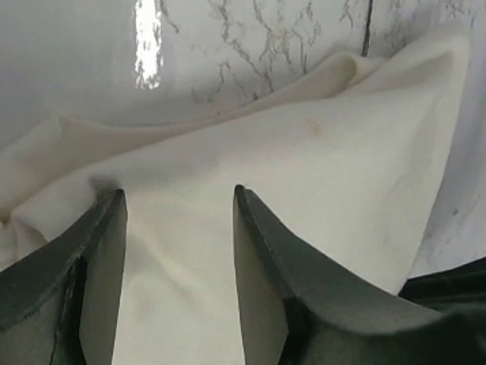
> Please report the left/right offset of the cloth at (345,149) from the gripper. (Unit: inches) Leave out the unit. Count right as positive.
2.8
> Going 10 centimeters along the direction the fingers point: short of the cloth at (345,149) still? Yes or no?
No
